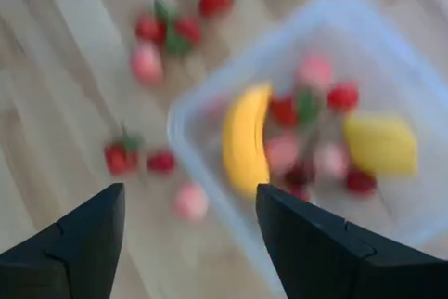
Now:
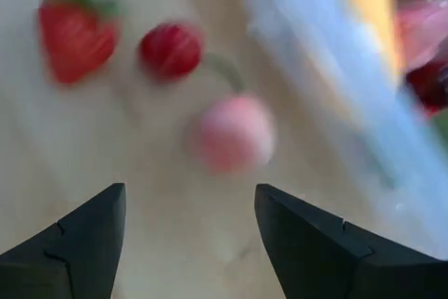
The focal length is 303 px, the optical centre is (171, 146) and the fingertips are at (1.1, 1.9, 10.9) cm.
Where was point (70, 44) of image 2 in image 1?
[116, 164]
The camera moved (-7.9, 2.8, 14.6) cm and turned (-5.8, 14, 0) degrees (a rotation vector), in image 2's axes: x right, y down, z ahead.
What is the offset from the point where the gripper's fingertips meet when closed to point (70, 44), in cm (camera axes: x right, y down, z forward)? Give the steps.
Match in image 1: (116, 164)
Lens distortion: small
Corrected for the turn = (116, 164) rotated by (5.8, -14, 0) degrees = (34, 133)
Shift in y = 133 − 44 = 89 px
Pixels from centre = 133 − 146 = -13 px
Depth = (focal length × move down − pixels from centre × move ahead) ÷ shift = (303 × 2.8 − (-13) × 14.6) ÷ 89 = (848.4 − (-189.8)) ÷ 89 = 1038.2 ÷ 89 = 11.7 cm
Right of the camera = (x − centre x) × depth ÷ focal length = (70 − 171) × 11.7 ÷ 303 = -3.9 cm
Down from the camera = (y − centre y) × depth ÷ focal length = (44 − 146) × 11.7 ÷ 303 = -3.9 cm
Offset = (right, down, depth) − fingertips = (-3.9, -3.9, 11.7) − (1.1, 1.9, 10.9) = (-5.0, -5.8, 0.8) cm
Between the fingers? no
